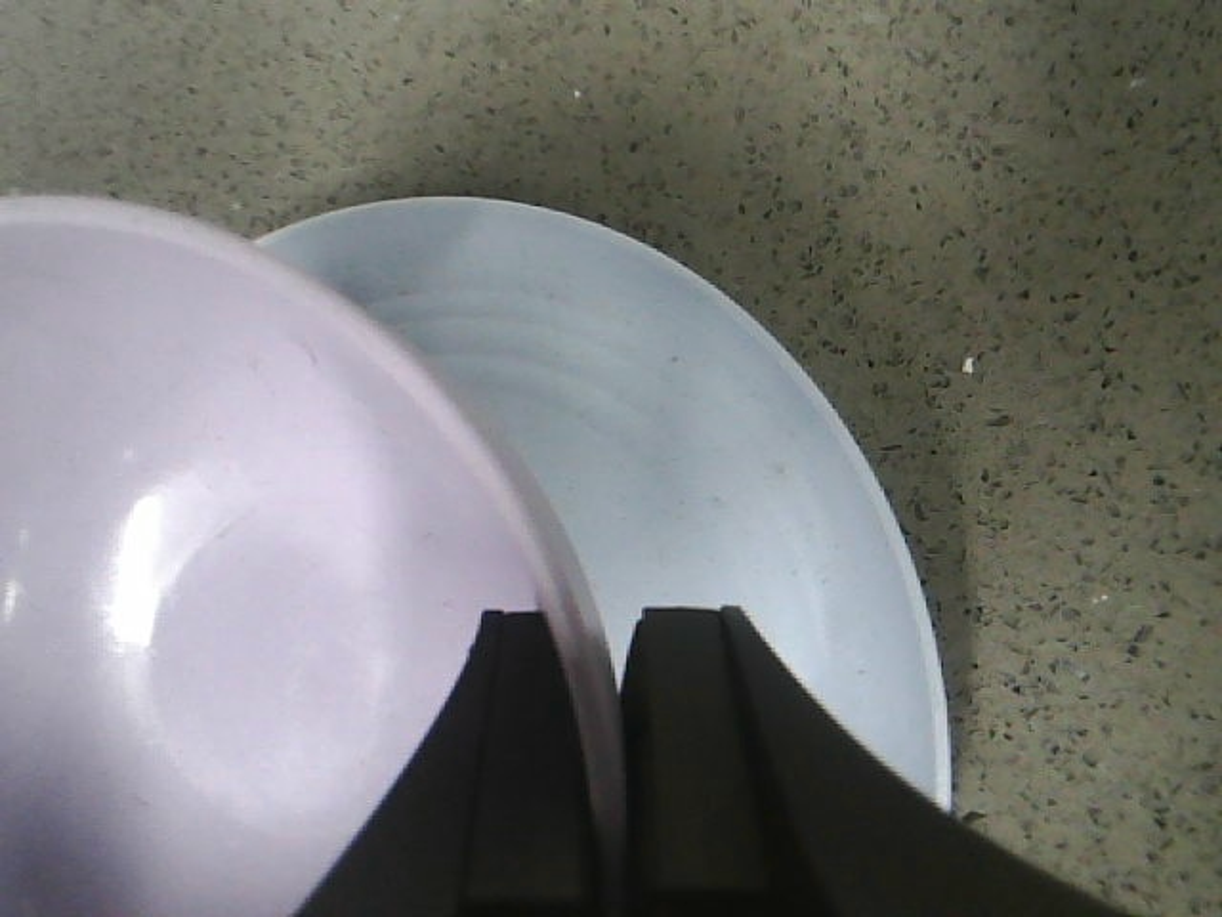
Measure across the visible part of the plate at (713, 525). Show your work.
True size ≈ 15.6 cm
Edge pixels: (441, 199), (946, 805)
Size in pixels = √((946 - 441)² + (805 - 199)²) = 789 px
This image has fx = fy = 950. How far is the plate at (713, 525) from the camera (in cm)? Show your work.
Distance = focal length · true size / size in pixels = 950 · 15.6 / 789 = 18.8 cm
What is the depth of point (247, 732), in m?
0.159
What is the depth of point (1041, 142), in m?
0.198
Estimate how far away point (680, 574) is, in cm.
19.2
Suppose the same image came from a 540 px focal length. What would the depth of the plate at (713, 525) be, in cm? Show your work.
Distance = focal length · true size / size in pixels = 540 · 15.6 / 789 = 10.7 cm
